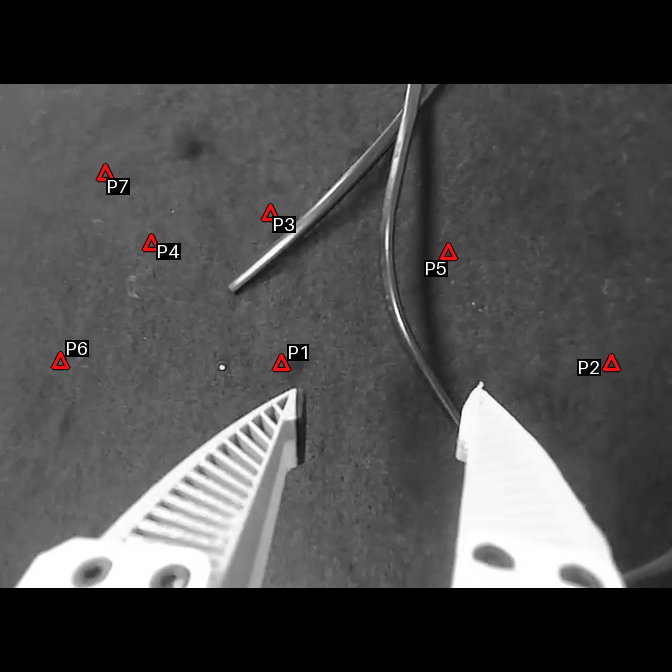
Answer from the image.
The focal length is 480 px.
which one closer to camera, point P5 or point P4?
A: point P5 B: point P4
A
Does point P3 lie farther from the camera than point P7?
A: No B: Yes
A
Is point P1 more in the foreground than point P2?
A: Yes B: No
B
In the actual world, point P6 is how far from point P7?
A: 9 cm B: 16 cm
A
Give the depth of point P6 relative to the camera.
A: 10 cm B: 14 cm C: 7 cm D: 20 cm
D
